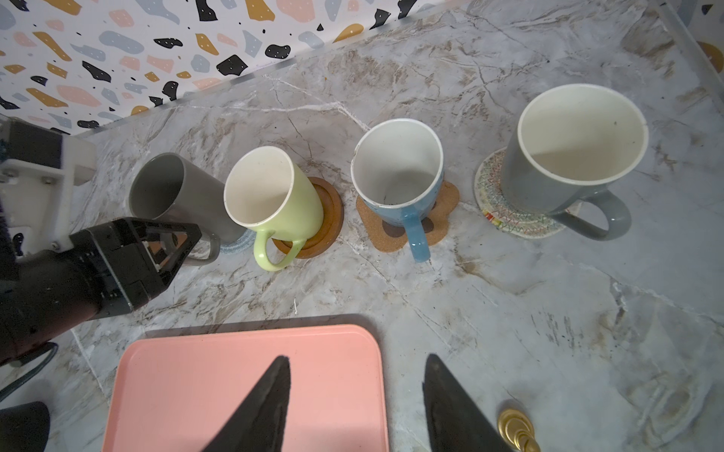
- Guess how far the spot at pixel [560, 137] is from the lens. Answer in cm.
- 23.7 centimeters
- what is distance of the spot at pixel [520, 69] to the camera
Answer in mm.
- 334 millimeters
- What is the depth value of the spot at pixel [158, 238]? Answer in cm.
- 24.9 centimeters
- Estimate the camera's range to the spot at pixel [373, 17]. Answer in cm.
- 44.1 centimeters
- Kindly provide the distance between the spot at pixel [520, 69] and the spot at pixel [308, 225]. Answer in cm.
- 33.4 centimeters
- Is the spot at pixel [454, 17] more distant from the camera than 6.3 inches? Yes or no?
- Yes
